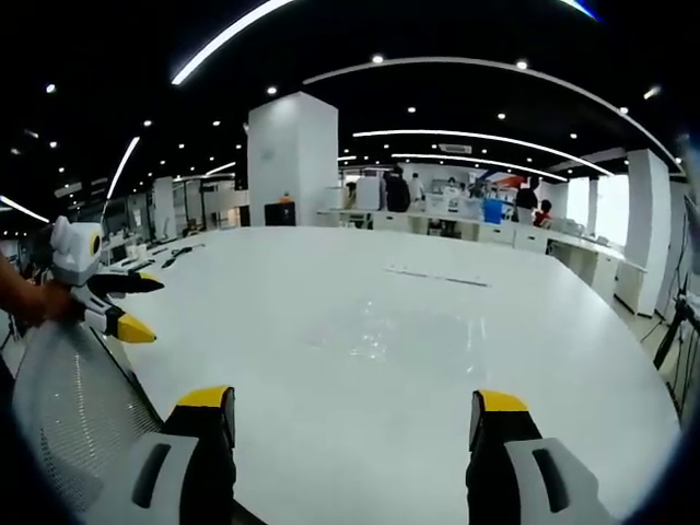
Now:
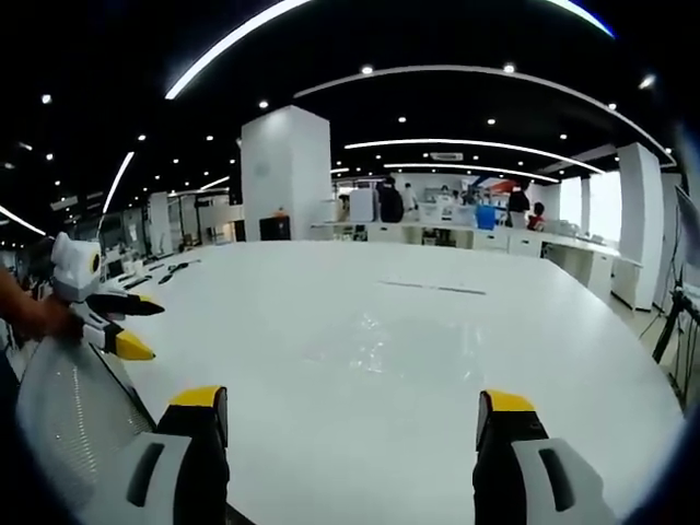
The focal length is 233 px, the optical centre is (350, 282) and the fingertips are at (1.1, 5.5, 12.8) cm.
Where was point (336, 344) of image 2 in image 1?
[338, 332]
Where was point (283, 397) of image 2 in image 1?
[284, 385]
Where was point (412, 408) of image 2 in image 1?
[412, 401]
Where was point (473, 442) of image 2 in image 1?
[466, 441]
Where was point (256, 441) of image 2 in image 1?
[257, 429]
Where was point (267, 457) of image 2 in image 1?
[266, 447]
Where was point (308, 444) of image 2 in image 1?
[307, 434]
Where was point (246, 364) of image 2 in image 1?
[247, 350]
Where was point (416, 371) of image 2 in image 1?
[418, 362]
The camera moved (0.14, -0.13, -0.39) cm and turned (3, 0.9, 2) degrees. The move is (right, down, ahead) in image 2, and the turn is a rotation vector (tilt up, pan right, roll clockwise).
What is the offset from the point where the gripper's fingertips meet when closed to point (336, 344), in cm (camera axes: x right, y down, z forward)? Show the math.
In image 1: (338, 332)
Lens distortion: small
With the camera's turn undone = (338, 332) rotated by (-3, -0.9, -2) degrees = (336, 345)
Shift in y = 345 - 344 = 1 px, too small to triangulate
Estimated depth ~ 35.8 cm
Right of the camera ~ -2.2 cm
Down from the camera ~ 9.8 cm
From the fingertips = (right, down, depth) - fingertips = (-2.2, 9.8, 35.8) - (1.1, 5.5, 12.8) = (-3.3, 4.3, 23.0) cm
Between the fingers? no
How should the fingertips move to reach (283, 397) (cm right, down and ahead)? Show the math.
In image 1: (284, 385)
Lens distortion: too large to triangulate
Estimated depth ~ 24.6 cm
Right of the camera ~ -7.9 cm
Down from the camera ~ 13.8 cm
From the fingertips = (right, down, depth) - fingertips = (-7.9, 13.8, 24.6) - (1.1, 5.5, 12.8) = (-9.0, 8.3, 11.8) cm
Between the fingers? no
